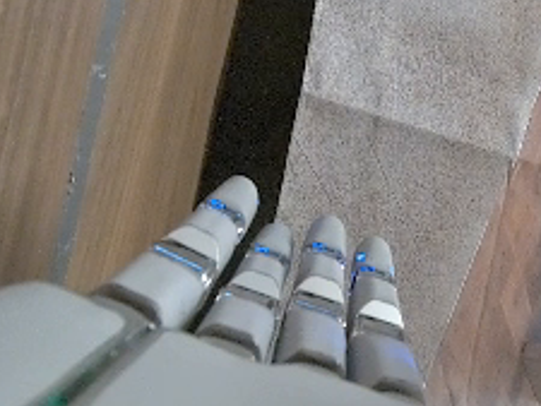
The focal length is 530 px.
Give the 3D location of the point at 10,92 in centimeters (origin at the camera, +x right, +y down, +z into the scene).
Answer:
(-7.7, -3.1, 19.8)

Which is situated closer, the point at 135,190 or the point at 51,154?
the point at 51,154

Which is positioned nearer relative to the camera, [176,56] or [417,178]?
[176,56]

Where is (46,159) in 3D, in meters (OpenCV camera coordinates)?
(-0.078, -0.014, 0.230)

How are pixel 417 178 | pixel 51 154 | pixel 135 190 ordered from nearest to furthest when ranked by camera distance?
pixel 51 154
pixel 135 190
pixel 417 178

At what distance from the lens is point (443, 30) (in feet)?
1.435

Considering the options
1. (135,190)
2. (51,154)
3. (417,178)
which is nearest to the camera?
(51,154)

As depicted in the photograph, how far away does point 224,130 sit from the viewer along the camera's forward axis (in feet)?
1.618

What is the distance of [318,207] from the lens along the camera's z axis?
0.451 metres

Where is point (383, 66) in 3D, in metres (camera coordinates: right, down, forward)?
(0.096, -0.106, 0.442)

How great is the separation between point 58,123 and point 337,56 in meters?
0.263

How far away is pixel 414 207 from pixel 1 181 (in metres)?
0.317

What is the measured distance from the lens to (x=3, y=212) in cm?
21.0

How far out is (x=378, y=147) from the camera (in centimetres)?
44.3

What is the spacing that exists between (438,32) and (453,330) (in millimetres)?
240

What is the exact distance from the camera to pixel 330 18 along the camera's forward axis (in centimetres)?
44.4

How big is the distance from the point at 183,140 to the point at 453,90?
0.719 feet

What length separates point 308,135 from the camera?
1.465 feet

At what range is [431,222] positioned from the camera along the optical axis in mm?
443

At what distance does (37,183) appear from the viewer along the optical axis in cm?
22.8

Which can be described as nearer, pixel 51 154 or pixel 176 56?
pixel 51 154

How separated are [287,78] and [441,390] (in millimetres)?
290

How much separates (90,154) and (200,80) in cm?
17.0
